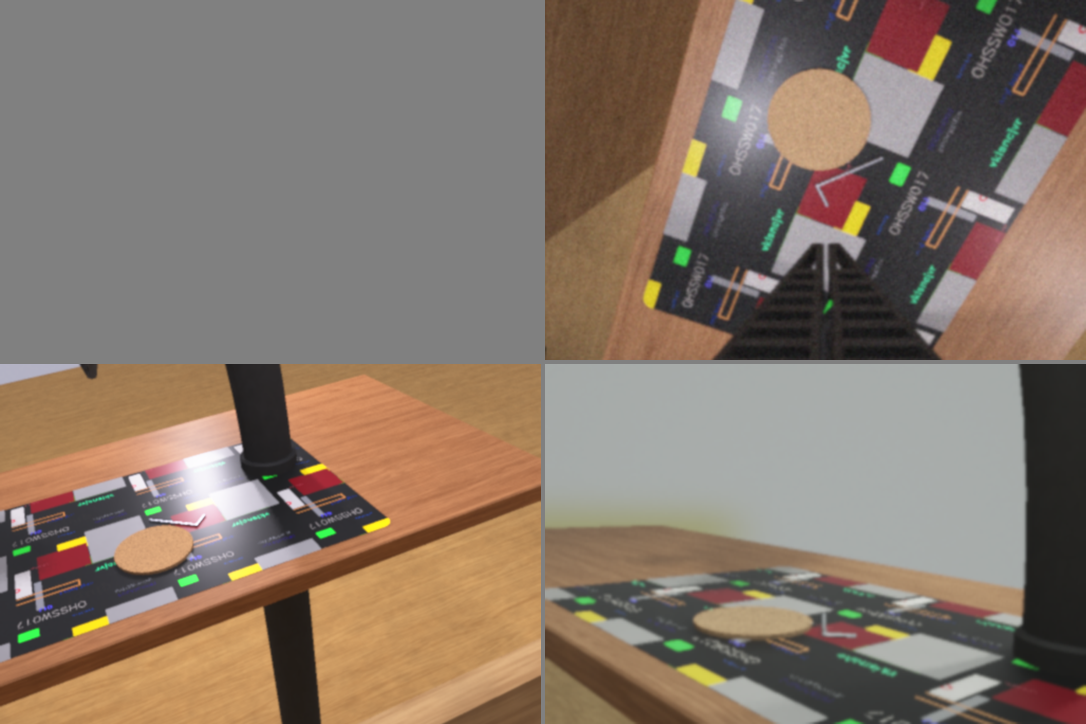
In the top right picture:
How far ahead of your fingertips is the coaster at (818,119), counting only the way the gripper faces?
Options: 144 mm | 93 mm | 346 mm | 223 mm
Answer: 223 mm
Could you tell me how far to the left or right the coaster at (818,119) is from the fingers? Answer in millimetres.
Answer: left: 6 mm
